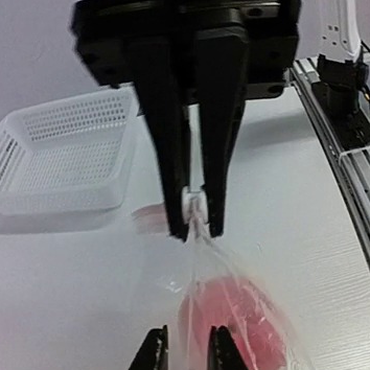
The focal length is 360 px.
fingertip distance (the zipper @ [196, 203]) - 6.0 cm.
